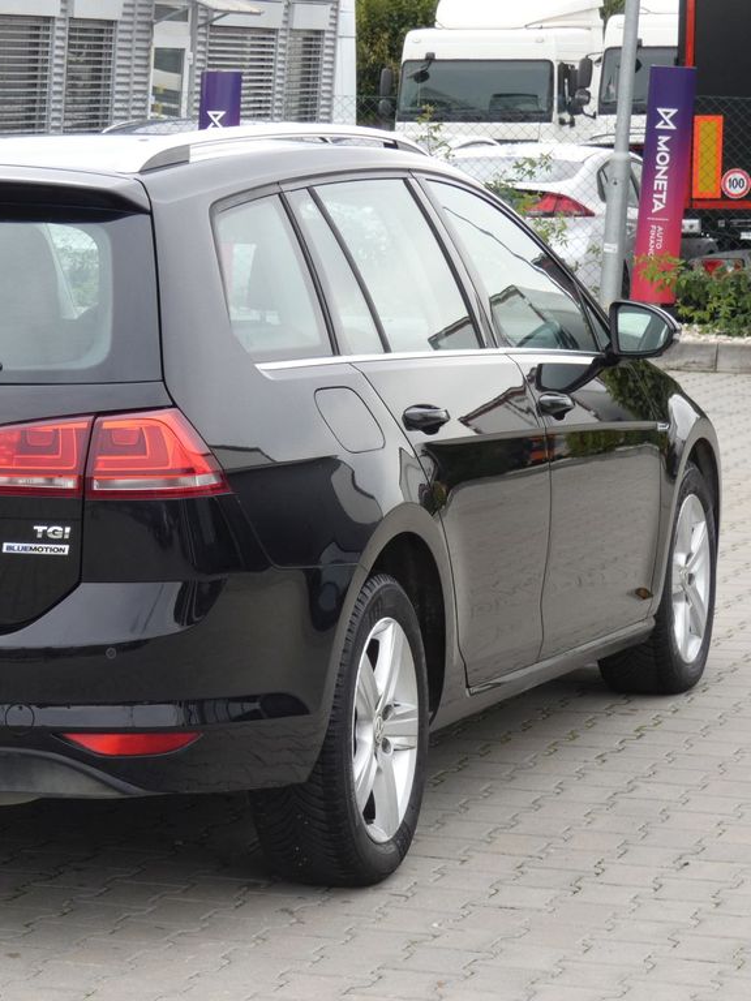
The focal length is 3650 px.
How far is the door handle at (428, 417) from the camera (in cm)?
723.5
